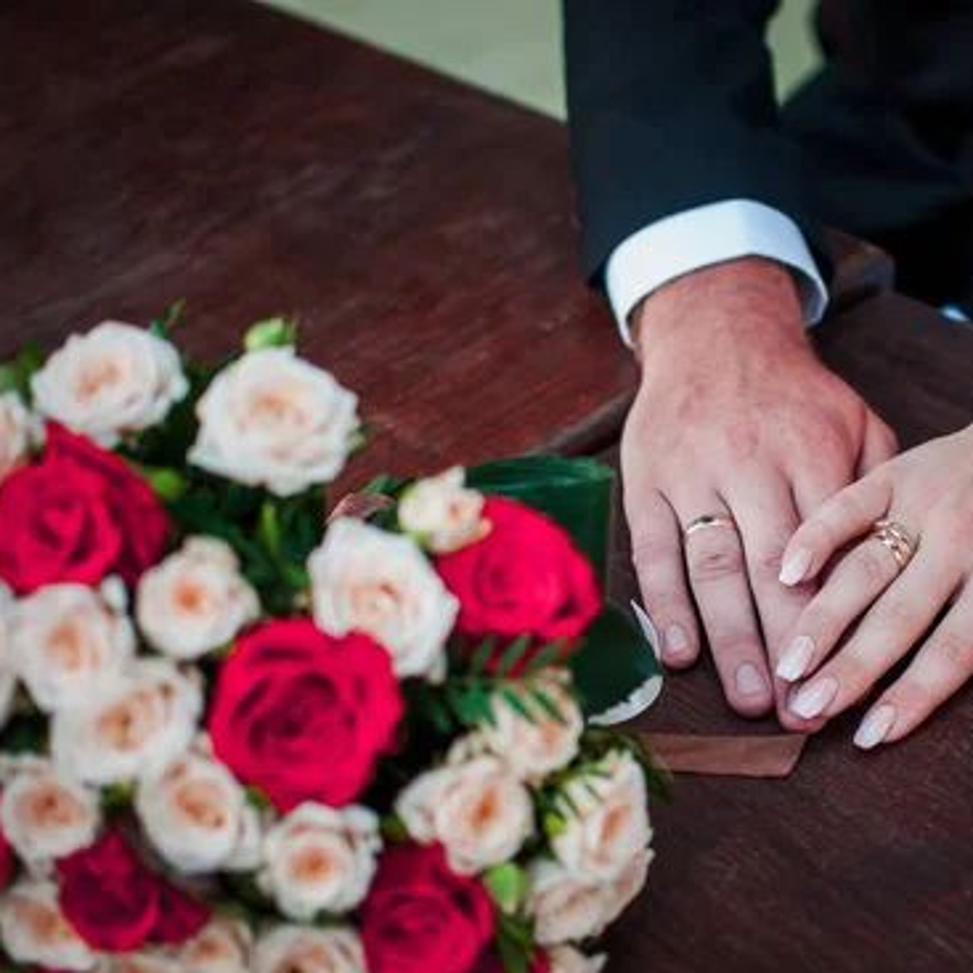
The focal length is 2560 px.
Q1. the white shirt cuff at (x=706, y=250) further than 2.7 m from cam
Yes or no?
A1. no

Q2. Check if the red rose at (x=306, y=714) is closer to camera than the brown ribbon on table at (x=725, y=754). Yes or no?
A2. yes

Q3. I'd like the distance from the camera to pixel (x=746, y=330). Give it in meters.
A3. It's about 1.111 m away.

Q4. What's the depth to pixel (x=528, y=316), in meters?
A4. That's 1.168 m.

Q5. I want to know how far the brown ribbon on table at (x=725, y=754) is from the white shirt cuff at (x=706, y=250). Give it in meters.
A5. Straight line: 0.316 m.

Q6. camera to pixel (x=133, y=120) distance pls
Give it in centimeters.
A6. Around 132.4 cm.

